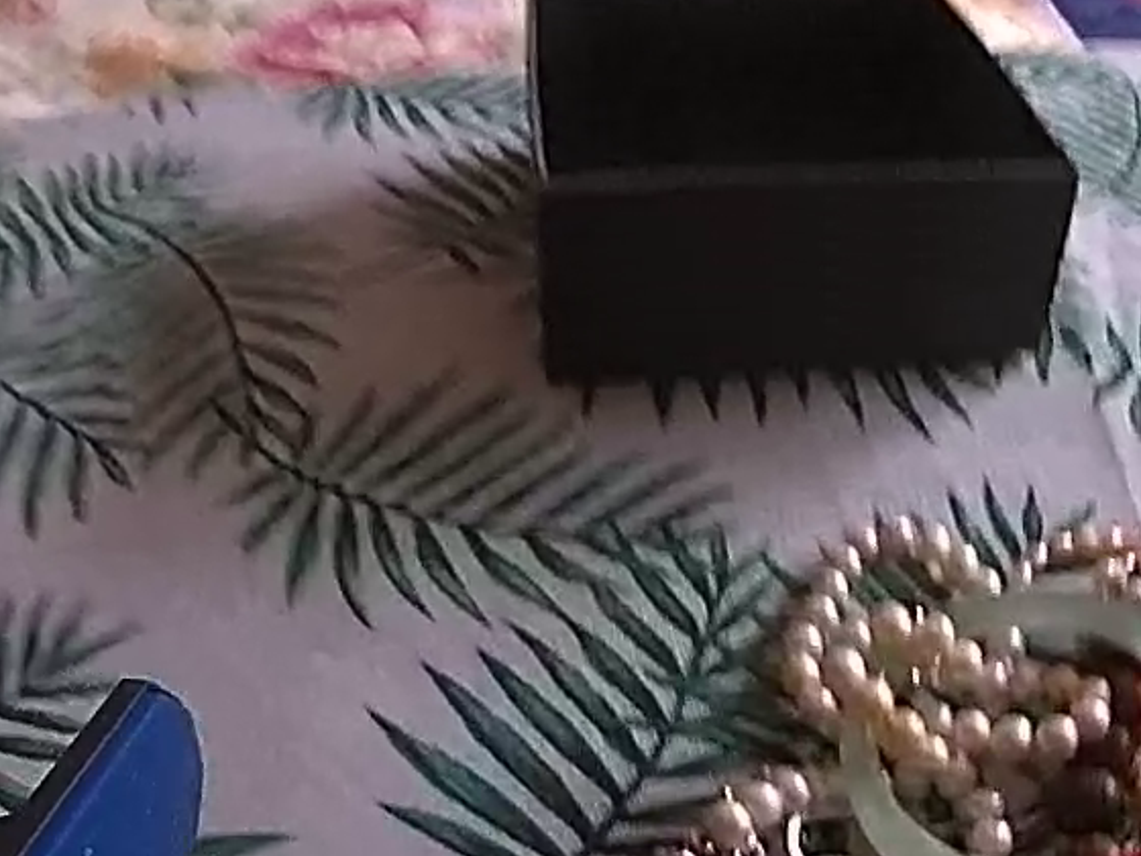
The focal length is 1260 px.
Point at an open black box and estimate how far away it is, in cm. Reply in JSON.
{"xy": [803, 190], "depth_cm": 27.9}
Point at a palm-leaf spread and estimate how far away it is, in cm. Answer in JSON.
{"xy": [223, 373], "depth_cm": 30.3}
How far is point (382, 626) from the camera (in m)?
0.24
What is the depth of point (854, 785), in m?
0.20
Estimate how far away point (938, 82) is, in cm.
37.5
